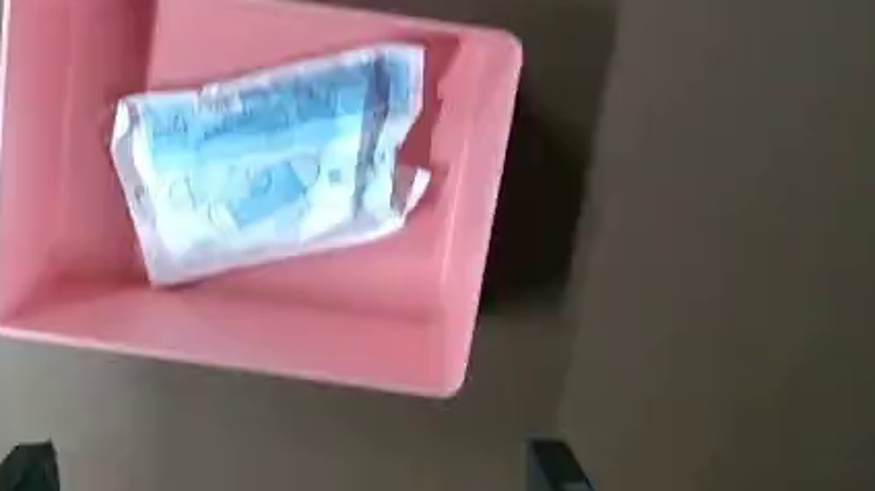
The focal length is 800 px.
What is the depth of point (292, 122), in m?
0.574
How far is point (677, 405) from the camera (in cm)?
63.5
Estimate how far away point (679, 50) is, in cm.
58.5
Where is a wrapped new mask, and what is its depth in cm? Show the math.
Location: (267, 161)
Edge pixels: (124, 196), (405, 137)
Size in pixels = sqrt((405 - 124)^2 + (196 - 137)^2) = 287 px
Actual size: about 21.3 cm
Depth = focal length * actual size / size in pixels = 800 * 21.3 / 287 = 59.4 cm
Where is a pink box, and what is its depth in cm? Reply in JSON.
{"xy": [228, 339], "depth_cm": 55.9}
